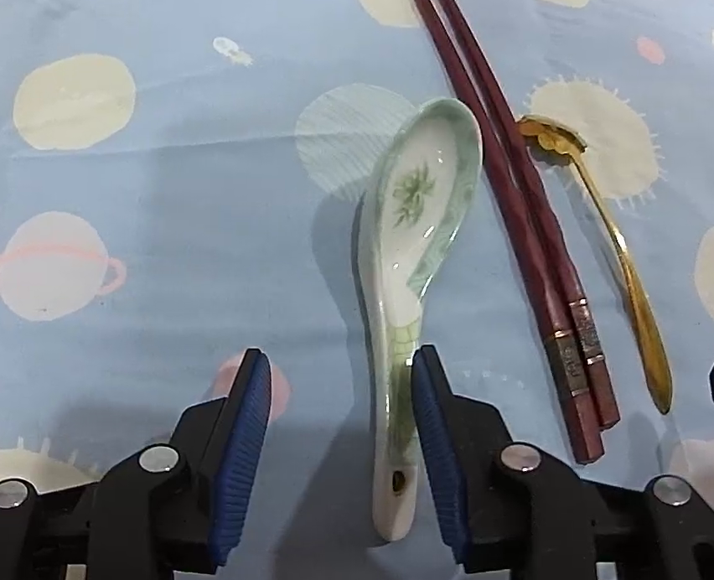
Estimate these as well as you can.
true distance the ceramic spoon at 411,270 to the spot at 13,256 ... 0.116 m.
the spot at 312,333 depth estimate ... 0.137 m.
nearest to cam (the spot at 311,339|the spot at 23,499) ... The spot at 23,499.
distance camera to the spot at 640,509 ... 0.070 m.
the ceramic spoon at 411,270 depth value ... 0.140 m.
range to the spot at 13,256 ... 0.128 m.
camera depth of the spot at 212,359 ... 0.130 m.
the spot at 230,241 distance from lens ... 0.143 m.
